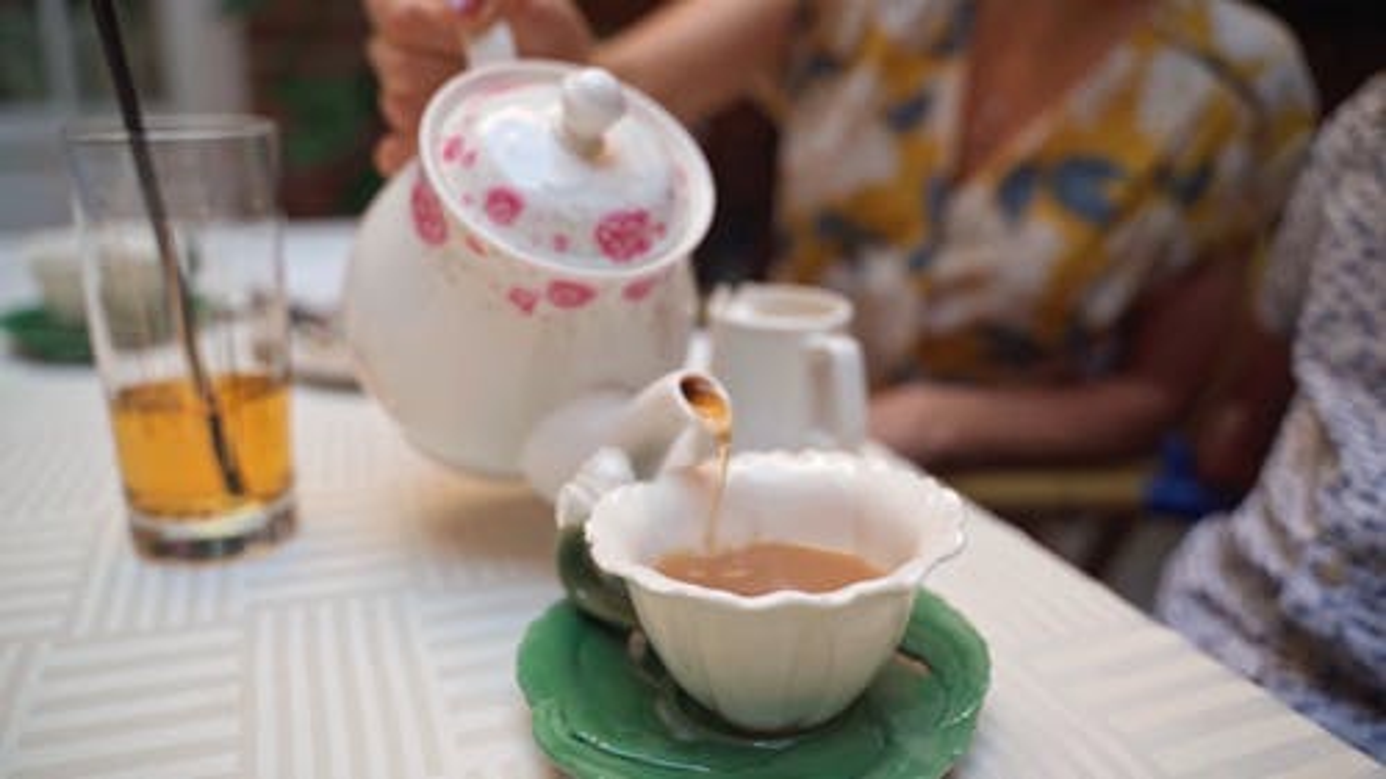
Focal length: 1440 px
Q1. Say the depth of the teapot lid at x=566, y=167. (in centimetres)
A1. Depth: 47 centimetres.

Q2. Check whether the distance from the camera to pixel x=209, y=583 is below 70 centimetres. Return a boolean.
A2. True

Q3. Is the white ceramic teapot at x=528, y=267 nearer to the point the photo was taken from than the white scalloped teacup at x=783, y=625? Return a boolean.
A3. False

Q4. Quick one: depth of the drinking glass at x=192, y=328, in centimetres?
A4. It's about 50 centimetres away.

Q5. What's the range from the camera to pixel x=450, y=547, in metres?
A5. It's 0.54 metres away.

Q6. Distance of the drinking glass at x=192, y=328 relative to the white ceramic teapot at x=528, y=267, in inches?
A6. Best guess: 5 inches.

